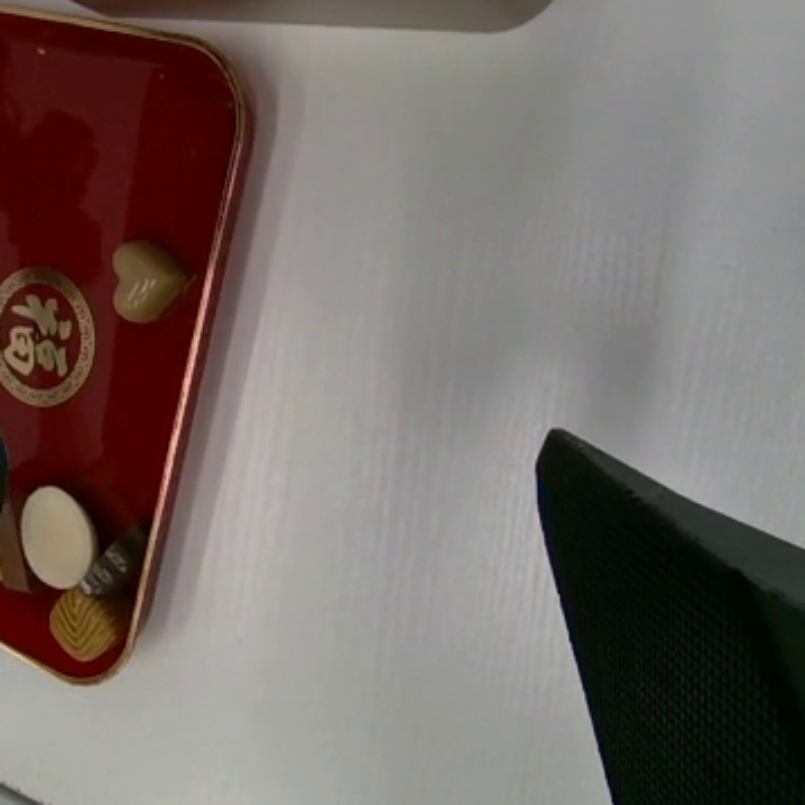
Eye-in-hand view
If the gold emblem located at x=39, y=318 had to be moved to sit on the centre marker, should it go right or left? Right.
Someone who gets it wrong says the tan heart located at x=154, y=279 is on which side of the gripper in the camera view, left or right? Right.
